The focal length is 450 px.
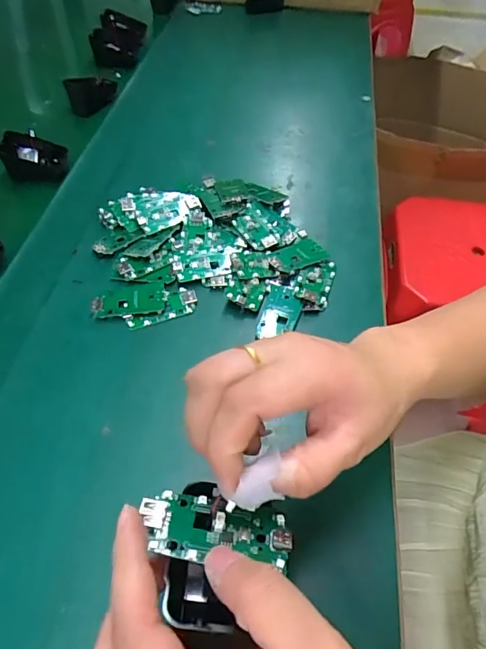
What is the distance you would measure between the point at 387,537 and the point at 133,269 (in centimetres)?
29.8

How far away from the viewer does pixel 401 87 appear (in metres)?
1.19

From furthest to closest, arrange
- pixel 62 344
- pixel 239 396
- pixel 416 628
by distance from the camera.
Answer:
1. pixel 62 344
2. pixel 416 628
3. pixel 239 396

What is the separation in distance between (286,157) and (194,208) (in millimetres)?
154

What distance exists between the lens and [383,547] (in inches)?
12.26

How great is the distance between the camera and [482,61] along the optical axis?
5.099 ft

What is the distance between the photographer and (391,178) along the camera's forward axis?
931 mm

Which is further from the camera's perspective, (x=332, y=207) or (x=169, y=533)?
(x=332, y=207)

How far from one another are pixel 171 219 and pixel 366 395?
1.017ft

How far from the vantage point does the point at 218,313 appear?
1.281ft

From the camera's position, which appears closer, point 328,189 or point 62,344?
point 62,344

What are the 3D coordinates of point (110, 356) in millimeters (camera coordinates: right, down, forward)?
(-106, 26, 357)

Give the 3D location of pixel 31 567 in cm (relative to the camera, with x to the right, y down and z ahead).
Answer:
(-12.9, 14.8, 27.1)

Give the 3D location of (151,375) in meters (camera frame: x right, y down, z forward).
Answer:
(-0.072, 0.040, 0.348)

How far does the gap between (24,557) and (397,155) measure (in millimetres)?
924

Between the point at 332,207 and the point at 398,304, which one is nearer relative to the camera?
the point at 332,207

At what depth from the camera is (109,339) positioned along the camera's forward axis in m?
0.37

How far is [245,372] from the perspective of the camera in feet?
0.60

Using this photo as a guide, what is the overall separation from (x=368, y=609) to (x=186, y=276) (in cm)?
28.9

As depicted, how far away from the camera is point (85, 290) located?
1.305 feet

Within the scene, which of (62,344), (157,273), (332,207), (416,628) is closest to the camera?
(416,628)

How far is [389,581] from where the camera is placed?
0.985 feet

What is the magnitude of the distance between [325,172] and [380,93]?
86.4cm
